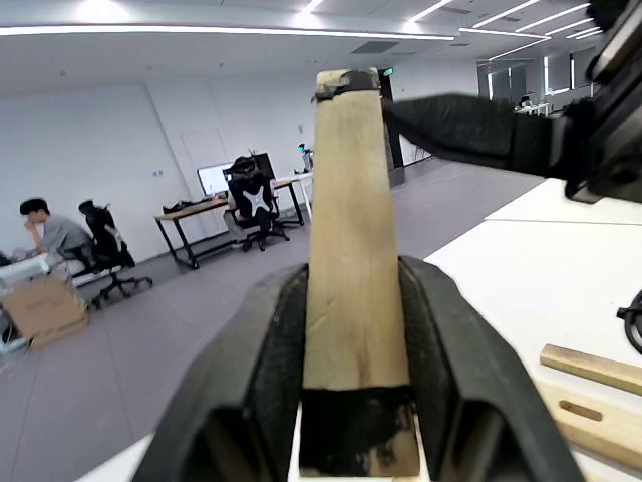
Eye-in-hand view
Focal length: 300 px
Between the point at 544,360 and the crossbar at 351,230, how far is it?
approx 31.2 cm
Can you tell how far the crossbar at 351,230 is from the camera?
Around 9.5 cm.
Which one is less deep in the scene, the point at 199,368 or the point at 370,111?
The point at 199,368 is closer.
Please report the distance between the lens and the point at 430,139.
About 12.5 cm.
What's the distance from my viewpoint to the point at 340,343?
The depth is 8.1 cm.
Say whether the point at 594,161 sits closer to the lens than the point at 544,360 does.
Yes.
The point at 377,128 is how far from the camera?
That's 11.0 cm.
